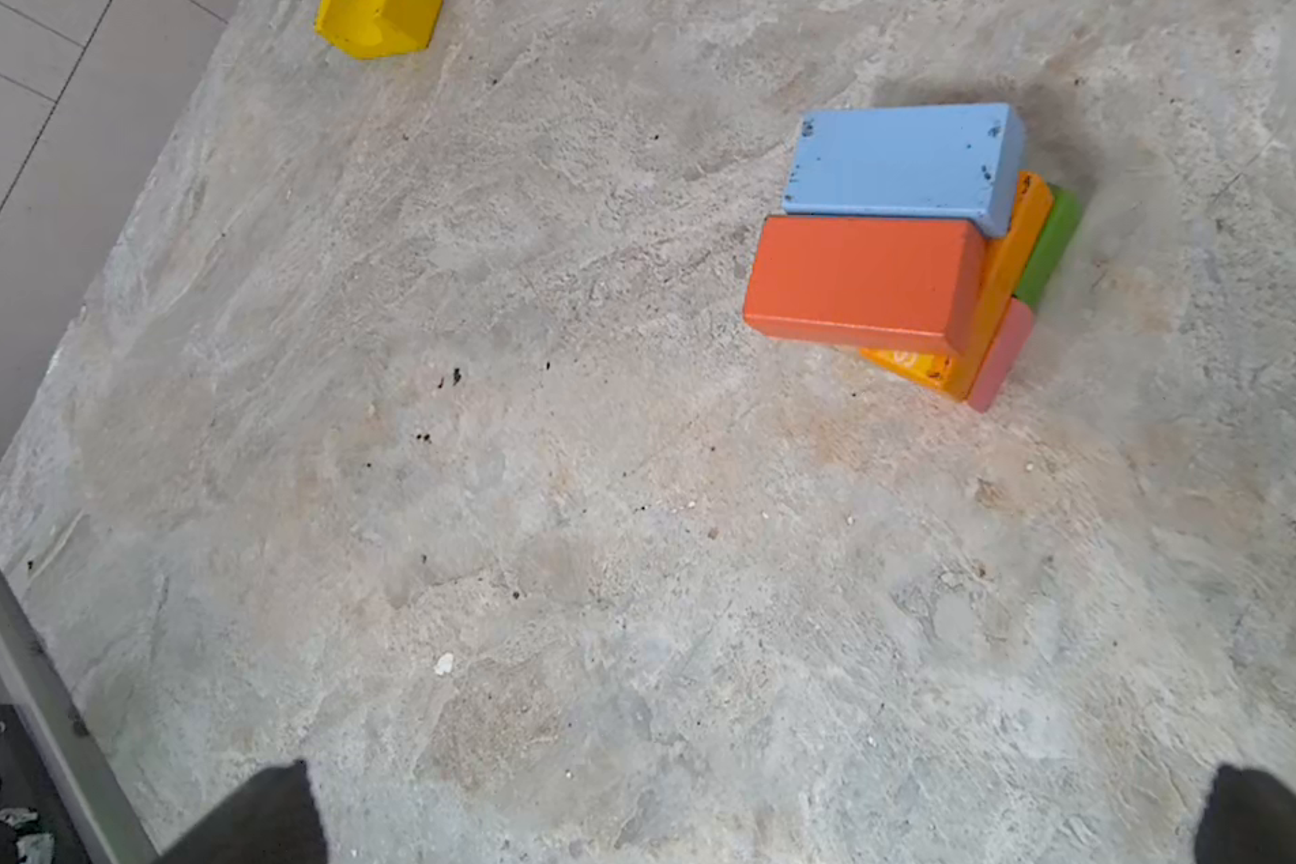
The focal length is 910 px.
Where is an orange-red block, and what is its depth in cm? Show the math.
Position in the image: (876, 285)
Endpoints: (754, 268), (977, 289)
Apparent size = sqrt((977 - 754)^2 + (289 - 268)^2) = 224 px
Actual size: about 6.1 cm
Depth = focal length * actual size / apparent size = 910 * 6.1 / 224 = 24.8 cm
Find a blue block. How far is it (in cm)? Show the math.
Position in the image: (895, 159)
Endpoints: (798, 146), (1017, 173)
Apparent size = sqrt((1017 - 798)^2 + (173 - 146)^2) = 221 px
Actual size: about 6.2 cm
Depth = focal length * actual size / apparent size = 910 * 6.2 / 221 = 25.5 cm
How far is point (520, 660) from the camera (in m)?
0.309
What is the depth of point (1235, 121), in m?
0.243
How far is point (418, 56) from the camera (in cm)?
46.3
